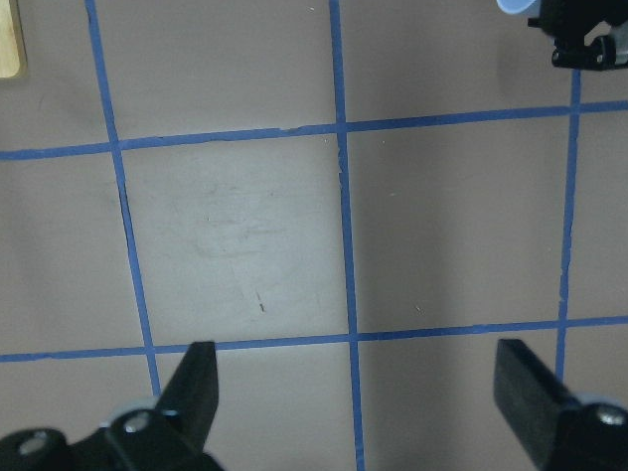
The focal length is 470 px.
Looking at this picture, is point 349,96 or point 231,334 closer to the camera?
point 349,96

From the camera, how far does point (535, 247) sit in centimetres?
50.7

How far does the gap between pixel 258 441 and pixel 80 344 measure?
9.55 inches

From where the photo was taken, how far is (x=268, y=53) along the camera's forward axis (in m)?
0.465

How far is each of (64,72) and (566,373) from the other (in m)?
0.646

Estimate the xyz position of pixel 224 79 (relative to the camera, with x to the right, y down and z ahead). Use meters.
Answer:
(-0.091, -0.158, 0.473)

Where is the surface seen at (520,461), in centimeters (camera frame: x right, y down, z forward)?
(25.7, 28.2, 57.3)

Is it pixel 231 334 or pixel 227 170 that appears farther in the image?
pixel 231 334

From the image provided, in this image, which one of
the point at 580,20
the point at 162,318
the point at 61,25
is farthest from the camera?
the point at 162,318

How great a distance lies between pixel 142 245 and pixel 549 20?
17.20 inches

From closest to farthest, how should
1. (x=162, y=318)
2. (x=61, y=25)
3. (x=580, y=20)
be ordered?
1. (x=580, y=20)
2. (x=61, y=25)
3. (x=162, y=318)

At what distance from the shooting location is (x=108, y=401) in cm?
56.6

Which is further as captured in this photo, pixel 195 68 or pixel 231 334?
pixel 231 334

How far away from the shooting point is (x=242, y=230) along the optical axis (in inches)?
20.09

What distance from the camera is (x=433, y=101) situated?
472 millimetres

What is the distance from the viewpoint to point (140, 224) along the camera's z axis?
0.511 metres

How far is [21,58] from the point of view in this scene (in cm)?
46.9

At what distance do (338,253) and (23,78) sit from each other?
0.372 meters

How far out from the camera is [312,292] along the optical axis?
52.6 cm

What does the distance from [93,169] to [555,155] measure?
488 mm

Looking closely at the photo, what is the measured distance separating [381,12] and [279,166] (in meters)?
0.182

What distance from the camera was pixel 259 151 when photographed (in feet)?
1.604

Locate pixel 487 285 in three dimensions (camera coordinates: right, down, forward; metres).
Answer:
(0.195, 0.056, 0.519)
